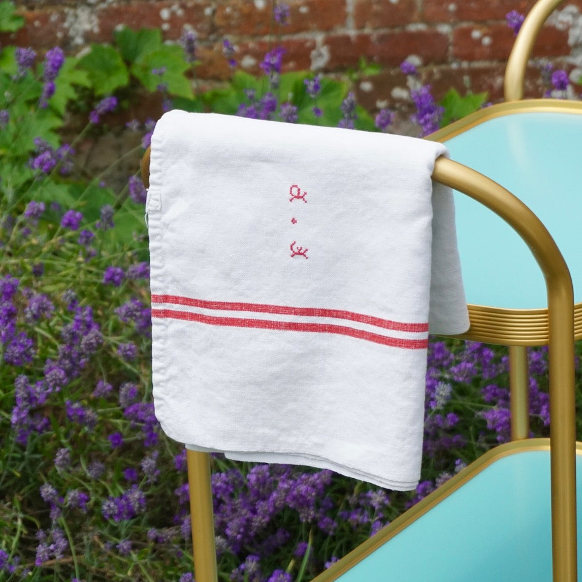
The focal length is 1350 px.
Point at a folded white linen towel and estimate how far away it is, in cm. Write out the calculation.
Position in the image: (297, 292)
Edge pixels: (252, 119), (346, 474)
Apparent size = sqrt((346 - 252)^2 + (474 - 119)^2) = 367 px
Physical size: about 33.0 cm
Depth = focal length * physical size / apparent size = 1350 * 33.0 / 367 = 121.4 cm
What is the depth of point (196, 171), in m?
1.224
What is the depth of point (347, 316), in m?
1.210
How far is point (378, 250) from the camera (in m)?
1.178
